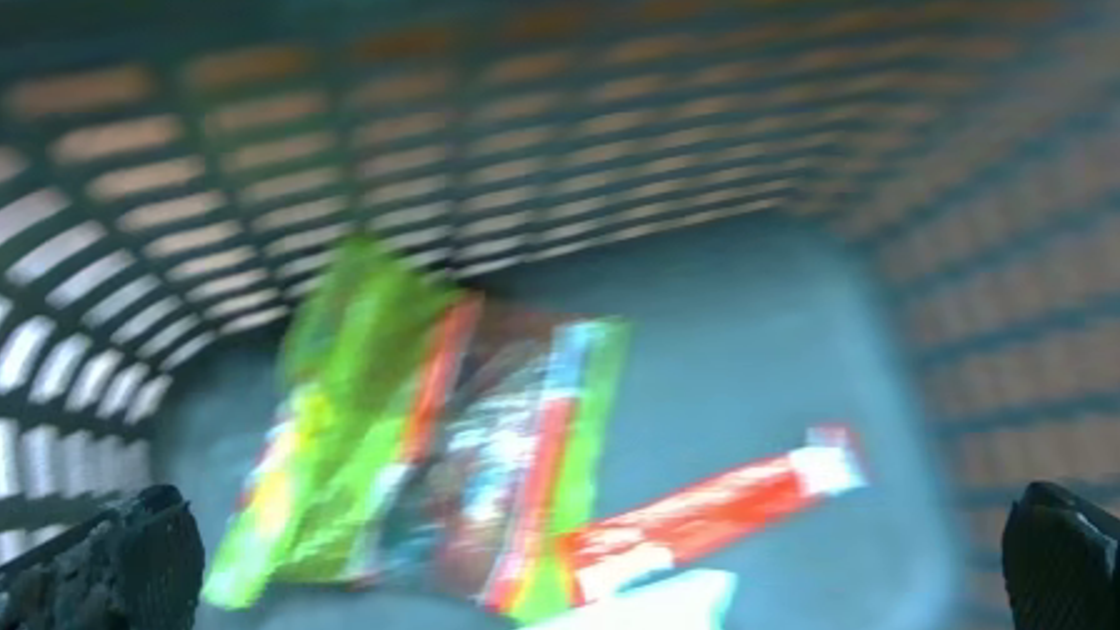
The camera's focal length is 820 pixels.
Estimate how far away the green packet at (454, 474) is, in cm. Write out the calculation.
Real size ≈ 14.3 cm
Endpoints: (278, 417), (589, 519)
Size in the image = √((589 - 278)² + (519 - 417)²) = 327 px
Depth = focal length × real size / size in the image = 820 × 14.3 / 327 = 35.9 cm
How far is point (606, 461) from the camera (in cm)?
38.0
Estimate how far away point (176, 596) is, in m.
0.091
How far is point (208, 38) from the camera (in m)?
0.181
